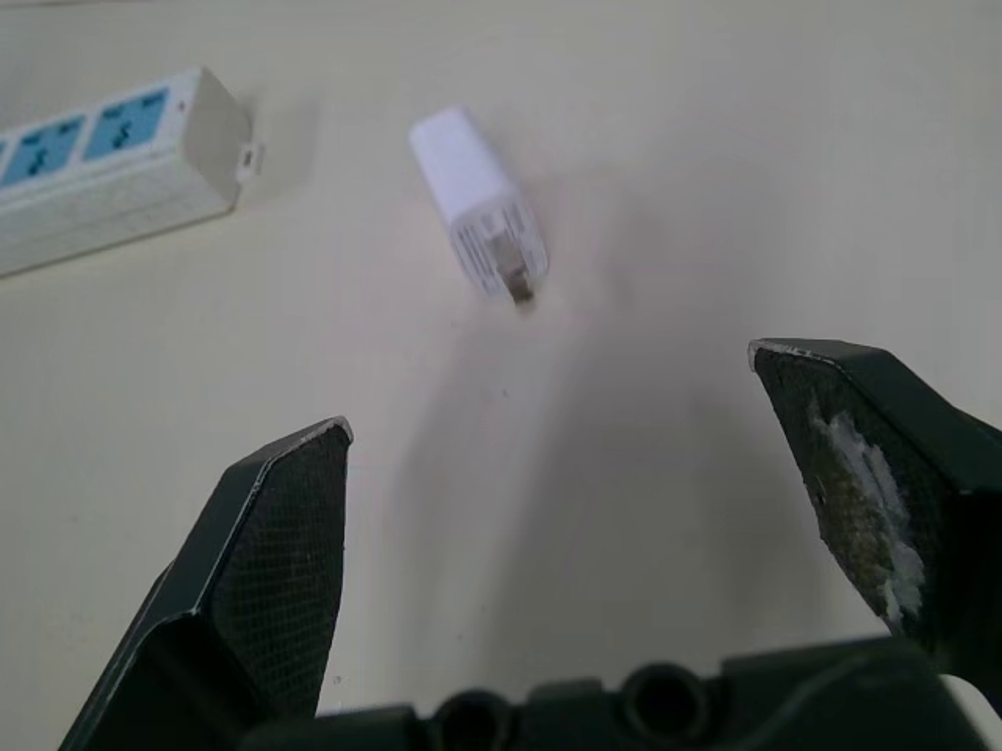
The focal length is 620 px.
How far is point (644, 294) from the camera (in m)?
0.162
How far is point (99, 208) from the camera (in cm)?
20.9
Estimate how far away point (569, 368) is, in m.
0.159
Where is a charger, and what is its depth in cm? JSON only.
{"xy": [478, 224], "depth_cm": 15.8}
